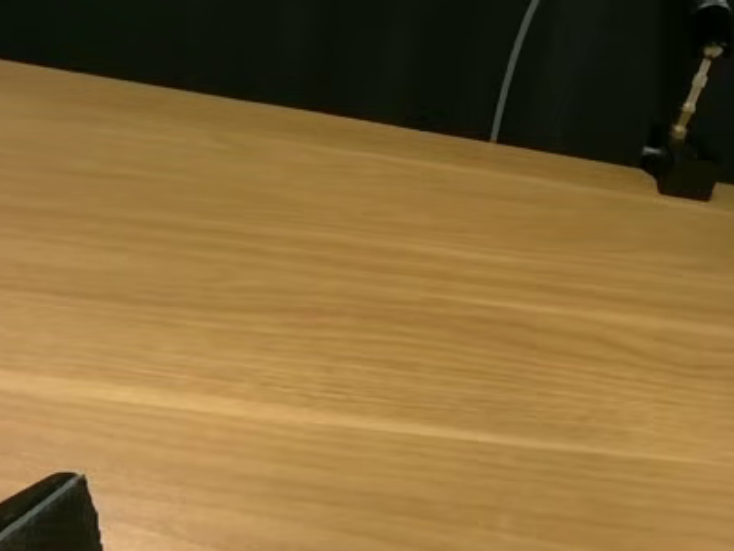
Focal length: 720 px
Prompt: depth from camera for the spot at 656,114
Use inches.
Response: 25.6 inches

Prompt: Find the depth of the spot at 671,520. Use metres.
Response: 0.291 metres

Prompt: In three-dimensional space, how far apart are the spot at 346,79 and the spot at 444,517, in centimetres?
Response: 46.0 centimetres

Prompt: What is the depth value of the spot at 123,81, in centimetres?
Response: 65.6 centimetres

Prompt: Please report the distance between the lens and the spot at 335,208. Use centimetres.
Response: 47.3 centimetres

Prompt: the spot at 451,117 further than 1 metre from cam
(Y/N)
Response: N

